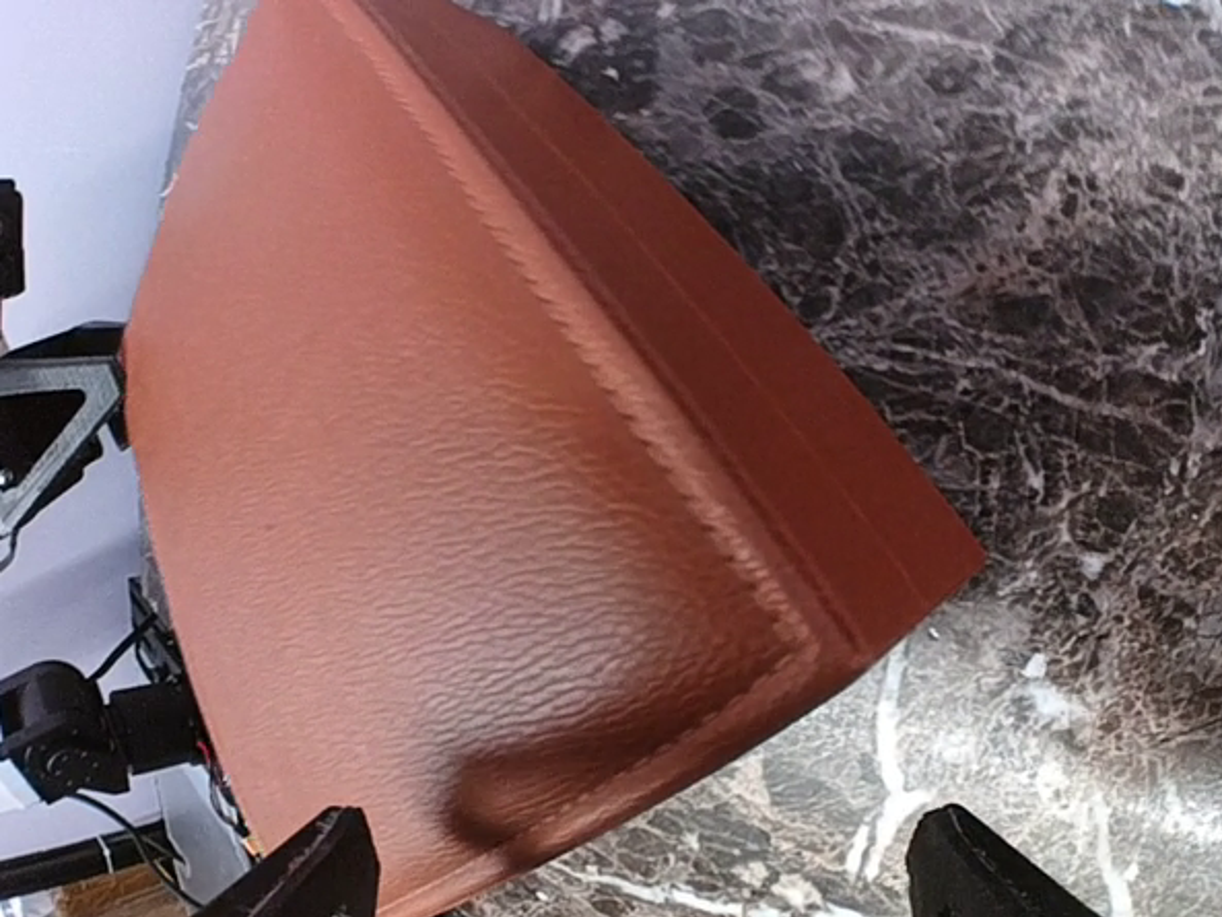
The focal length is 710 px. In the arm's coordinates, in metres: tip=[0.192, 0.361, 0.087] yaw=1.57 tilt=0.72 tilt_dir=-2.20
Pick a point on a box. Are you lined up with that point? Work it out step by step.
Box: at (454, 474)
Where the gripper would land if lowered vertically: (837, 703)
Offset right in the picture ≈ -0.023 m
Offset up in the picture ≈ 0.056 m
Picture right, in the arm's axes = (cos(yaw), sin(yaw)) = (cos(1.57), sin(1.57)) = (0.001, 1.000)
Picture up, in the arm's axes = (-sin(yaw), cos(yaw)) = (-1.000, 0.001)
Move = offset right × picture right + offset up × picture up = -0.023 × (0.001, 1.000) + 0.056 × (-1.000, 0.001) = (-0.056, -0.023) m
Target = tip + move = (0.192, 0.361) + (-0.056, -0.023) = (0.136, 0.338) m
Length of the move = √((-0.056)² + (-0.023)²) = 0.061 m
Lined up (within 0.02 m)? 0.061 ≥ 0.02, so no
